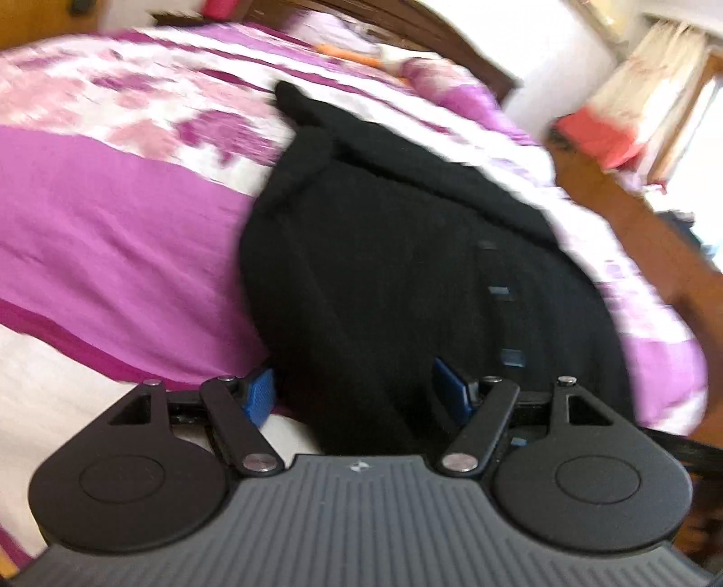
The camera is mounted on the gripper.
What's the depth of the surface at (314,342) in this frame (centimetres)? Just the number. 13.2
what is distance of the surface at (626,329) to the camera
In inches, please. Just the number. 13.9
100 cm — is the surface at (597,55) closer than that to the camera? nope
